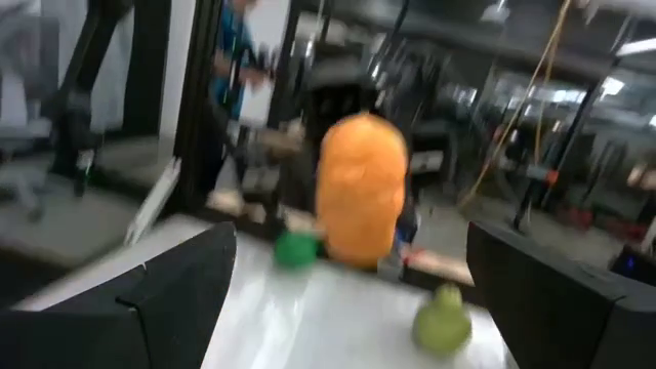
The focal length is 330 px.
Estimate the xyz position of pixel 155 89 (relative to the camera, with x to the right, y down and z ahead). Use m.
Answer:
(-1.856, -1.004, 3.590)

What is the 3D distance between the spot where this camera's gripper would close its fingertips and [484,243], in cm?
3.8

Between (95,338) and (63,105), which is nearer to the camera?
(95,338)

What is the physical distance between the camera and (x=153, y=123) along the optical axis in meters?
3.710

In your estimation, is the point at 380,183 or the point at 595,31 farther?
the point at 595,31

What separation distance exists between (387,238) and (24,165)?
344.8 cm

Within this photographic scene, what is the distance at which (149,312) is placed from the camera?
61 mm

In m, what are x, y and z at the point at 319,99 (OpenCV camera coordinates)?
(-0.005, -0.067, 0.273)

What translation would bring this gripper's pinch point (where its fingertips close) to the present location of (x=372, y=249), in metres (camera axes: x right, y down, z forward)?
(0.018, 0.022, 0.092)

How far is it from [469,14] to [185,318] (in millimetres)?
4135

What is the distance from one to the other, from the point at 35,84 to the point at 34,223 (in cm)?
98.2

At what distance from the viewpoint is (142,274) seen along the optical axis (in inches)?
2.72

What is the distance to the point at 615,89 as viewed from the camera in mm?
3707

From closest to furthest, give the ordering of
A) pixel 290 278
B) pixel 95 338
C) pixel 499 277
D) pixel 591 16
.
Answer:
pixel 95 338 < pixel 499 277 < pixel 290 278 < pixel 591 16

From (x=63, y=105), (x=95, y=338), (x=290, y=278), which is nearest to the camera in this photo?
(x=95, y=338)

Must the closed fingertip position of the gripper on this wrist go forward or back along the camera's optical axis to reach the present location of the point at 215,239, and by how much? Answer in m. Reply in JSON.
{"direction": "back", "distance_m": 0.019}

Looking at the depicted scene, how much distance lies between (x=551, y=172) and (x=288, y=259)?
177.97 inches

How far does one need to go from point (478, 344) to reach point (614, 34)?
4.481m

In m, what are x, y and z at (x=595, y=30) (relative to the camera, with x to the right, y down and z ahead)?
(2.854, -1.607, 3.476)

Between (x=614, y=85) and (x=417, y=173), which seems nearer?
(x=417, y=173)

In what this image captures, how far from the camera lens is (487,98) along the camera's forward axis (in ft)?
12.492

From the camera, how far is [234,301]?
0.472m

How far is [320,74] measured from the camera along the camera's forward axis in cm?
26.3

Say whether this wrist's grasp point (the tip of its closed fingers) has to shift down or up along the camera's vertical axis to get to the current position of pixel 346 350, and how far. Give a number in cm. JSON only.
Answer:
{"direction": "down", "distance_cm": 20.3}

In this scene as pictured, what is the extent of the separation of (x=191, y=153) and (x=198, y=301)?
24.19 inches

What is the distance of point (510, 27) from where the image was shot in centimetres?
349.3

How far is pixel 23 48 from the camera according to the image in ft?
7.199
